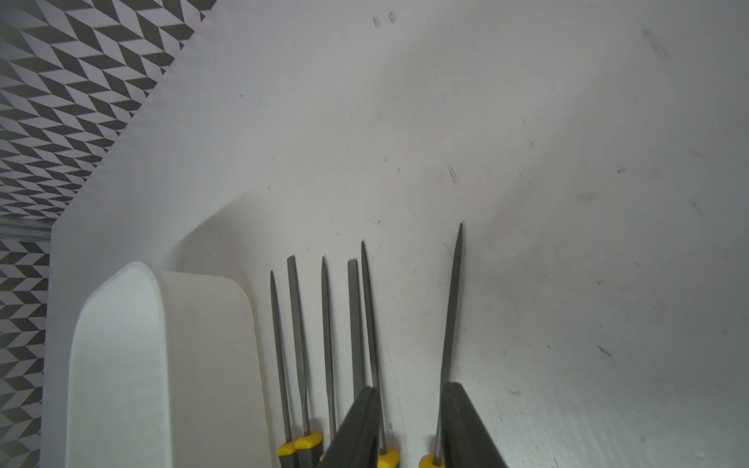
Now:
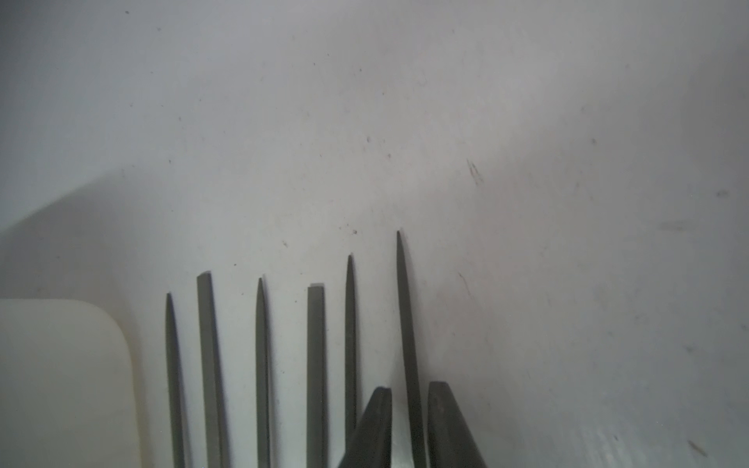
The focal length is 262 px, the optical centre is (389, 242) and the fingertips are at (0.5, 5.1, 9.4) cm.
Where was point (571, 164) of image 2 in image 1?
[516, 161]
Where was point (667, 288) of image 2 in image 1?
[583, 242]
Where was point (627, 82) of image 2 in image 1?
[556, 98]
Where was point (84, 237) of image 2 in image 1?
[224, 239]
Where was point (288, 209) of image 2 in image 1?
[338, 211]
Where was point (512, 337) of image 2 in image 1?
[478, 283]
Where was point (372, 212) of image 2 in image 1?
[389, 207]
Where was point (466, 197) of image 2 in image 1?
[448, 191]
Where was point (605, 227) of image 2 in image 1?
[540, 202]
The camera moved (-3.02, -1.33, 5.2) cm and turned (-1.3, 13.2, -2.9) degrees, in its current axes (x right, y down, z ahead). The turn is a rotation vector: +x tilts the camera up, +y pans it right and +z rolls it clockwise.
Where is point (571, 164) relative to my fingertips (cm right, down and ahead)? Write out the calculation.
Same point in image 1: (516, 161)
Lens distortion: small
Without the rotation = (516, 161) rotated by (1.3, -13.2, 2.9) degrees = (452, 166)
Parallax in x = 452 - 571 = -119 px
Pixels from centre = 452 - 389 = 63 px
Depth = (focal length * move right - pixels from centre * move ahead) / parallax = (262 * (-3.02) - 63 * 5.2) / (-119) = (-791.24 - 327.6) / (-119) = -1118.84 / (-119) = 9.4 cm
Right of the camera: about 6.5 cm
Down from the camera: about -2.6 cm
Offset = (right, down, depth) - fingertips = (6.5, -2.6, 9.4) - (0.5, 5.1, 9.4) = (6.0, -7.7, 0.0) cm
Between the fingers? no
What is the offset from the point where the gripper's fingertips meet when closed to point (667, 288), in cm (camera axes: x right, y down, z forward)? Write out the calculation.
Same point in image 1: (583, 242)
Lens distortion: small
Without the rotation = (583, 242) rotated by (1.3, -13.2, 2.9) degrees = (502, 244)
Parallax in x = 502 - 667 = -165 px
Pixels from centre = 502 - 389 = 113 px
Depth = (focal length * move right - pixels from centre * move ahead) / parallax = (262 * (-3.02) - 113 * 5.2) / (-165) = (-791.24 - 587.6) / (-165) = -1378.84 / (-165) = 8.4 cm
Right of the camera = (x - centre x) * depth / focal length = (667 - 389) * 8.4 / 262 = 8.9 cm
Down from the camera = (y - centre y) * depth / focal length = (288 - 242) * 8.4 / 262 = 1.5 cm
Offset = (right, down, depth) - fingertips = (8.9, 1.5, 8.4) - (0.5, 5.1, 9.4) = (8.4, -3.6, -1.0) cm
Between the fingers? no
